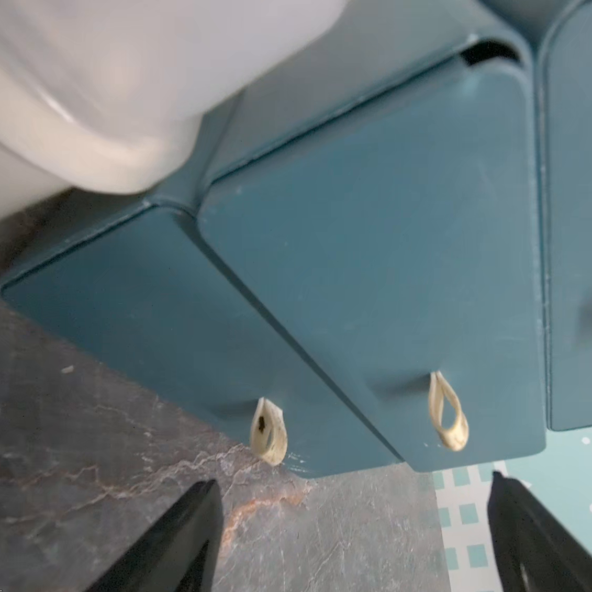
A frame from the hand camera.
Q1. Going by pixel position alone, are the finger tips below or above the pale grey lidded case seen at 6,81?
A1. below

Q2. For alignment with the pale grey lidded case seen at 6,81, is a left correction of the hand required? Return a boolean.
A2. true

